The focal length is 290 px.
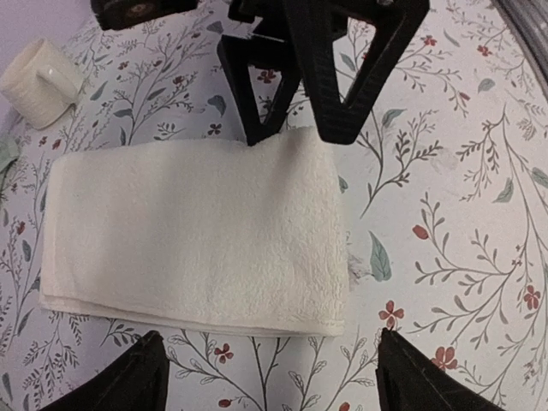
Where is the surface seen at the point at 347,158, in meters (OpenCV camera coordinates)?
(0.053, -0.030, 0.197)

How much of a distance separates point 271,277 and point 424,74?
0.21 metres

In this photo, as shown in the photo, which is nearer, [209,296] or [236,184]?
[209,296]

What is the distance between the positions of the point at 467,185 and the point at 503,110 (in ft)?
0.30

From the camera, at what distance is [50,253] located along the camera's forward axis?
0.655 ft

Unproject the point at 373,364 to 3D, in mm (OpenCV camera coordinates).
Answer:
(59, 93, 143)

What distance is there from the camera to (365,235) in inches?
6.85

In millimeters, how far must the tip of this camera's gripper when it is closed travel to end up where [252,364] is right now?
78

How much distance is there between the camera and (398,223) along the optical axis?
6.79 inches

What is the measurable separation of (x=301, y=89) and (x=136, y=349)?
0.22m

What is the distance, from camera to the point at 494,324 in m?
0.13

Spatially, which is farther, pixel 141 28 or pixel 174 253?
pixel 141 28

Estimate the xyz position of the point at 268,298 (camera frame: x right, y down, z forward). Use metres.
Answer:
(-0.002, 0.057, 0.167)

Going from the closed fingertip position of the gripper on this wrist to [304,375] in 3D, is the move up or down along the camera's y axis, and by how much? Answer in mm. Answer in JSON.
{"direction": "down", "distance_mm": 49}

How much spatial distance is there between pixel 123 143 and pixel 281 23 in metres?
0.18

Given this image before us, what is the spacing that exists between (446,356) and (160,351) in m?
0.15

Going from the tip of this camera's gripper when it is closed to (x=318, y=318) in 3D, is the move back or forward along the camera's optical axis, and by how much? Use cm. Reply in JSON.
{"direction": "forward", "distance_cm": 6.2}

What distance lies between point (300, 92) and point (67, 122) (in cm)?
27.9

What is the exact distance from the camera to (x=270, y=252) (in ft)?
0.57

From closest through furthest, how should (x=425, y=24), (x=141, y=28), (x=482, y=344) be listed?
(x=482, y=344) < (x=425, y=24) < (x=141, y=28)

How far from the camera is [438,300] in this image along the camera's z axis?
0.15 metres

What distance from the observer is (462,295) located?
0.479 feet

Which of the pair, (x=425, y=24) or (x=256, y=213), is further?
(x=425, y=24)

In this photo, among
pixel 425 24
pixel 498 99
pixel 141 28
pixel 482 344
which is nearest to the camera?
pixel 482 344

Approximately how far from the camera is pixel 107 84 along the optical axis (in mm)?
298

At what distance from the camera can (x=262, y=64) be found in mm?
185

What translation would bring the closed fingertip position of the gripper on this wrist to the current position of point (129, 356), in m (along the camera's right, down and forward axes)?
(-0.043, -0.006, -0.022)
